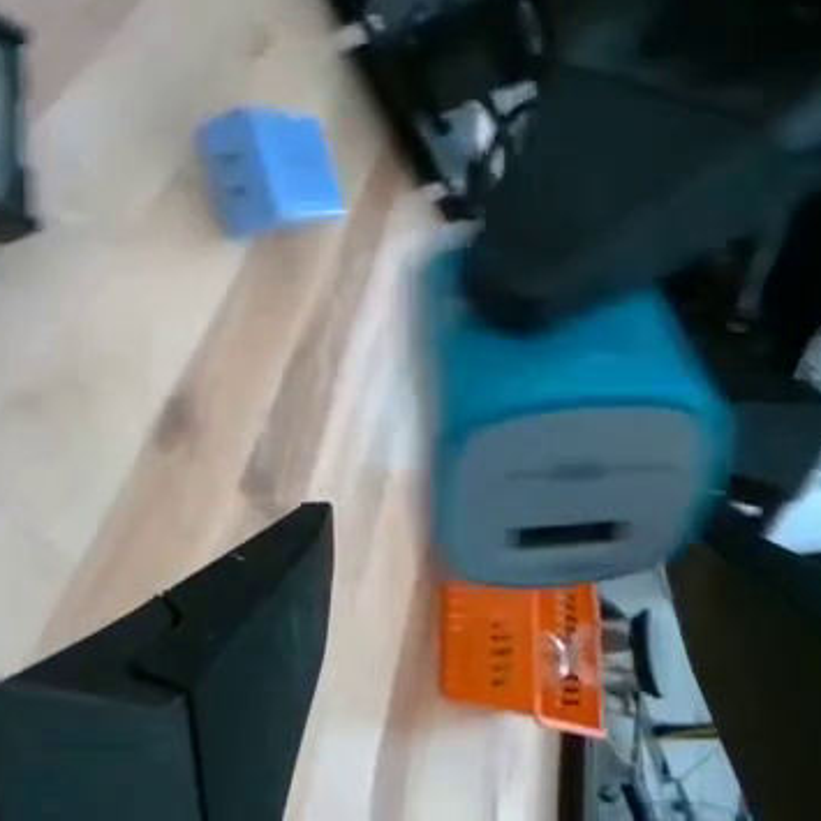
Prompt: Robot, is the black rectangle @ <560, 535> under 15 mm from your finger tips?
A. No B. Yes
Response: A

